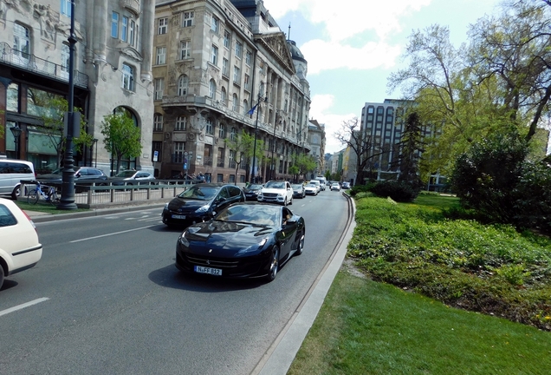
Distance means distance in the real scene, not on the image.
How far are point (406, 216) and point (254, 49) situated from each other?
48.3 m

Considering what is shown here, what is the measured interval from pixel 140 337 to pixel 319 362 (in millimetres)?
2043

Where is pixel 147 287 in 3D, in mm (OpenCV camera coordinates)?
(-2113, 1654, 5398)

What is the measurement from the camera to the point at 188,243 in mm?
5879

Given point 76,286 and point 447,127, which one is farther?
point 447,127

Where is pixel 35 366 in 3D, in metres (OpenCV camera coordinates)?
(-2.26, 1.68, 3.07)

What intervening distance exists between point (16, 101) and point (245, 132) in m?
31.8

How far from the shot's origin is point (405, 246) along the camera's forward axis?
7902 mm

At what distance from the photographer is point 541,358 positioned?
11.1 feet

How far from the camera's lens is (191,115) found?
137 ft

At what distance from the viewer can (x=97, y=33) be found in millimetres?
29172

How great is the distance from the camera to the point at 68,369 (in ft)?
10.0

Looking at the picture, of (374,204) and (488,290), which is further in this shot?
(374,204)

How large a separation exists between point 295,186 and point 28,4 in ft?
85.0

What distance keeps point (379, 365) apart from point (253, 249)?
2976 millimetres

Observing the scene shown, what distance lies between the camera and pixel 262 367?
10.4 feet

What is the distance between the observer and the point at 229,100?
47.8 metres

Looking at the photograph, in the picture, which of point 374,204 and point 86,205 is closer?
point 86,205

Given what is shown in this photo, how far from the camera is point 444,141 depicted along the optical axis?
27609 millimetres

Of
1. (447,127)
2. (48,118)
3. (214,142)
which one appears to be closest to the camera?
(48,118)

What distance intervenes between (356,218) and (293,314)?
10349 millimetres

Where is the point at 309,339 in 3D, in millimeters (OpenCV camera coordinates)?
(388, 1723, 3701)

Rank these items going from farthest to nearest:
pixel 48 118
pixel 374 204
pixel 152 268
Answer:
1. pixel 48 118
2. pixel 374 204
3. pixel 152 268
